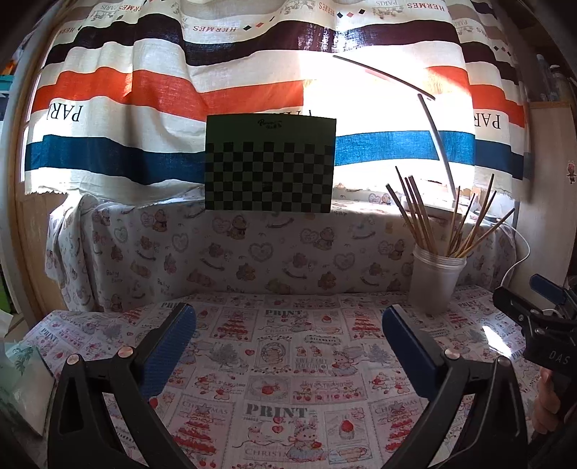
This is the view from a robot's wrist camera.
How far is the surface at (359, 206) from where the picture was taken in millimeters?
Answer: 371
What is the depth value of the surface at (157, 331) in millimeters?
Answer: 75
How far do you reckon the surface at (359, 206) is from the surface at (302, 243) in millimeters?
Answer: 127
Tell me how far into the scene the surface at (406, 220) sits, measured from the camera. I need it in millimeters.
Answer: 294
